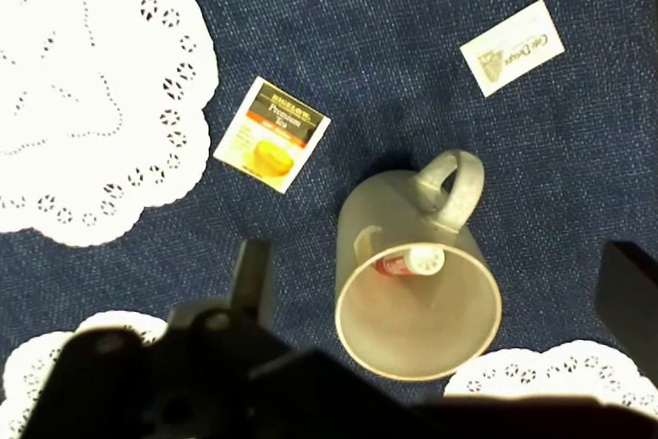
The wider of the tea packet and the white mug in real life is the white mug.
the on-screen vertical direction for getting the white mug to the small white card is up
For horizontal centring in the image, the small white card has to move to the left.
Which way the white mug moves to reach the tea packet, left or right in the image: left.
